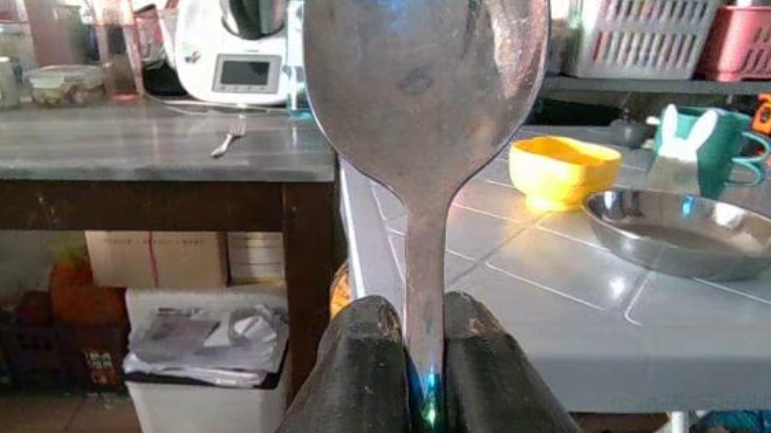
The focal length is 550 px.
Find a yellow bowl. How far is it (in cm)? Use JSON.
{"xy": [556, 171], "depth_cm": 51.3}
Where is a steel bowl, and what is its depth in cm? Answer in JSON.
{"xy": [715, 237], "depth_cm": 48.5}
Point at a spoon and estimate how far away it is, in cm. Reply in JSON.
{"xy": [425, 45], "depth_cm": 10.9}
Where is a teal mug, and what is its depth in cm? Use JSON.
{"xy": [718, 154], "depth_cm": 53.6}
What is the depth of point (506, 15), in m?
0.107
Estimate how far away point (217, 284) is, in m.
1.274
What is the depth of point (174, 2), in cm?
118.9
